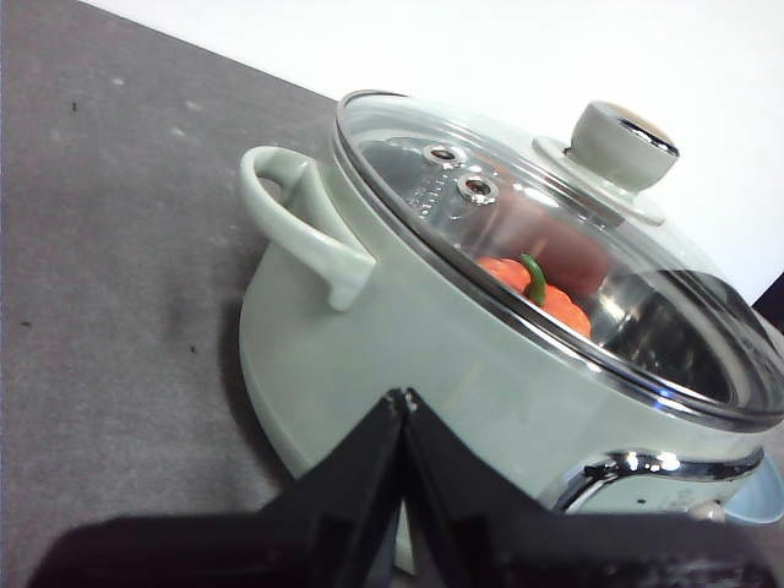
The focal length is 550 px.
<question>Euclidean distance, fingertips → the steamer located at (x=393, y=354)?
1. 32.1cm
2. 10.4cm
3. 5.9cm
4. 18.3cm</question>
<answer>3</answer>
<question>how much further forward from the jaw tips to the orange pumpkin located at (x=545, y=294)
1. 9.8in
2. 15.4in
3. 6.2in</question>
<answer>3</answer>
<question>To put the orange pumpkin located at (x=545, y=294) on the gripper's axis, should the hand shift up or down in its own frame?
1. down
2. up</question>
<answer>1</answer>
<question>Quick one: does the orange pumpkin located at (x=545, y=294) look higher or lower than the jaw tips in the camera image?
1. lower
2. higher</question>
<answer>2</answer>
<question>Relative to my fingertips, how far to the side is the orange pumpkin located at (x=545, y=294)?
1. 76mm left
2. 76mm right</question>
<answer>2</answer>
